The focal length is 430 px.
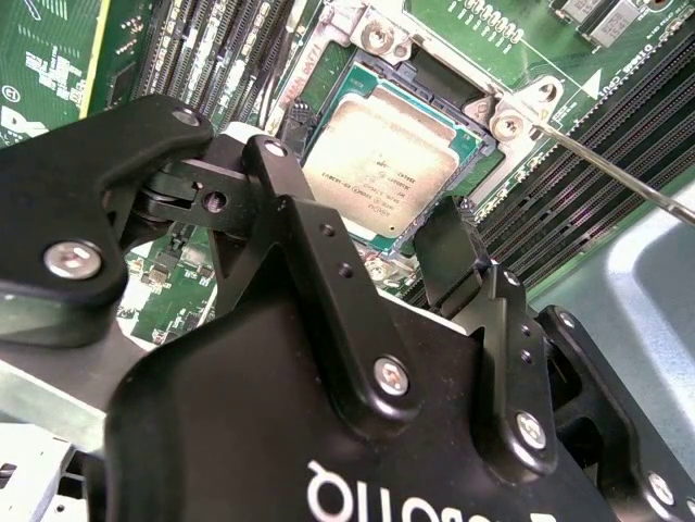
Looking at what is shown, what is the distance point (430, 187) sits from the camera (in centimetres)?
13.9

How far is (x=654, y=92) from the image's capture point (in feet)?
0.40

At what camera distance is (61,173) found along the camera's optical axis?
72mm

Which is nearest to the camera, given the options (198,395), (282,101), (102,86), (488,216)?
(198,395)

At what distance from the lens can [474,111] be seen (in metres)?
0.13

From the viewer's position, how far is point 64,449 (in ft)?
0.71

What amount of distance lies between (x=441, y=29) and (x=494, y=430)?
0.327ft

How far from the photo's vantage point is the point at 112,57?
10.0cm

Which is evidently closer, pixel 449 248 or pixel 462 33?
pixel 462 33

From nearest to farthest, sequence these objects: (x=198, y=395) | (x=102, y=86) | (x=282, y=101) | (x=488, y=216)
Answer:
(x=198, y=395) < (x=102, y=86) < (x=282, y=101) < (x=488, y=216)

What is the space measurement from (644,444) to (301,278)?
0.09 metres

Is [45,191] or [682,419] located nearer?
[45,191]

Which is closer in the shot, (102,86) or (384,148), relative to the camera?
(102,86)

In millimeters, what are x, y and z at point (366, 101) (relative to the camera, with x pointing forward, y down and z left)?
(123, -45, -6)

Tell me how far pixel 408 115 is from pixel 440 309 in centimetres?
5.9

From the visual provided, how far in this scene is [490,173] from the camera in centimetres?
14.1

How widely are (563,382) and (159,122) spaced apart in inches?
4.81

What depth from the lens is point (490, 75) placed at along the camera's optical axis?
0.397 feet

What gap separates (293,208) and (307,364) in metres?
0.04

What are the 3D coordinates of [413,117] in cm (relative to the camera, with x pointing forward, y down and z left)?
(12.6, -4.1, -2.0)

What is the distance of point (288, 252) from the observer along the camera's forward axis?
0.296 feet

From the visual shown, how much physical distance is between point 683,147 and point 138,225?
0.16 metres

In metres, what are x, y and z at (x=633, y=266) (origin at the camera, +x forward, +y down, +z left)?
(0.152, 0.003, -0.103)
